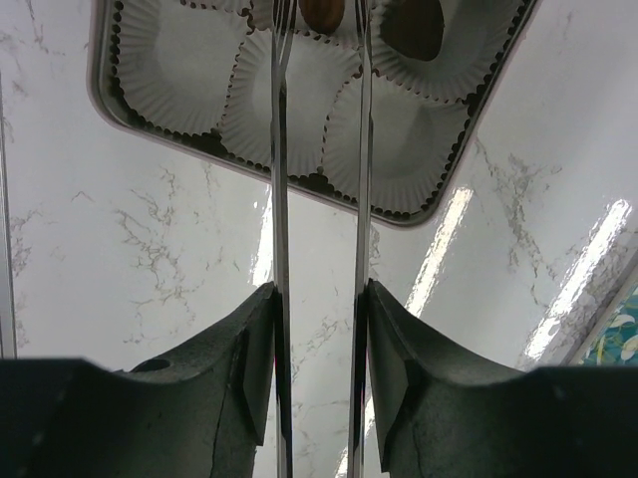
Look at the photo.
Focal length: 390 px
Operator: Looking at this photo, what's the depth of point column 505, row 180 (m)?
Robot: 0.242 metres
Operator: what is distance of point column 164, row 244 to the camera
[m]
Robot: 0.278 metres
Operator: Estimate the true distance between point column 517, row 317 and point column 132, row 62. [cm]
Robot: 29.3 centimetres
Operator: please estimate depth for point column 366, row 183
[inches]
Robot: 9.0 inches
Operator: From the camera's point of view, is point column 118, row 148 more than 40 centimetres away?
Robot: no
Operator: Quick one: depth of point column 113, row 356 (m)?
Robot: 0.323 metres
